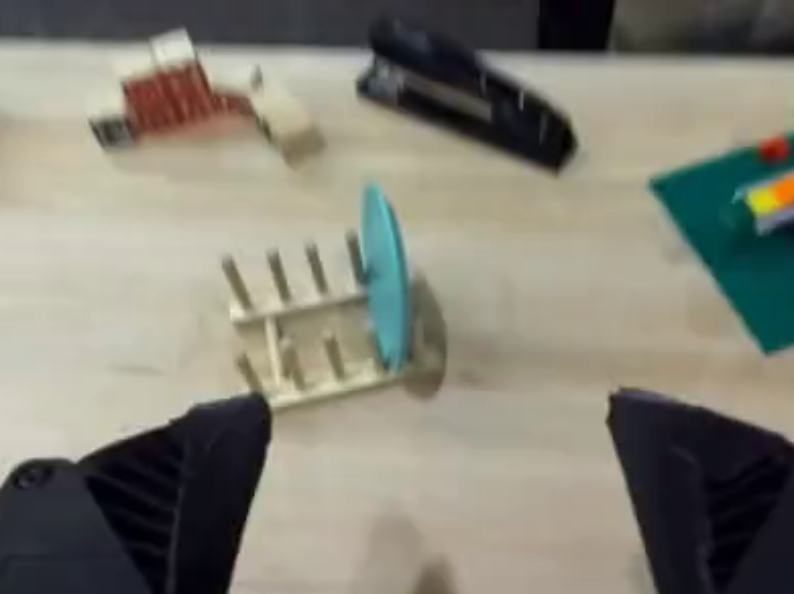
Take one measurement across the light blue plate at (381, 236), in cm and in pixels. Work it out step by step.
True span: about 10.3 cm
Edge pixels: (376, 185), (396, 369)
Apparent span = sqrt((396 - 376)^2 + (369 - 185)^2) = 185 px
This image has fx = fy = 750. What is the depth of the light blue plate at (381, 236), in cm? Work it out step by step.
Distance = focal length * true span / apparent span = 750 * 10.3 / 185 = 41.8 cm
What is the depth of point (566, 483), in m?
0.444
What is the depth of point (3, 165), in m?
0.585
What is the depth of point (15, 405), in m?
0.482
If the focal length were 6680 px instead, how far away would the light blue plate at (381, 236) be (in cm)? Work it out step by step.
Distance = focal length * true span / apparent span = 6680 * 10.3 / 185 = 371.9 cm
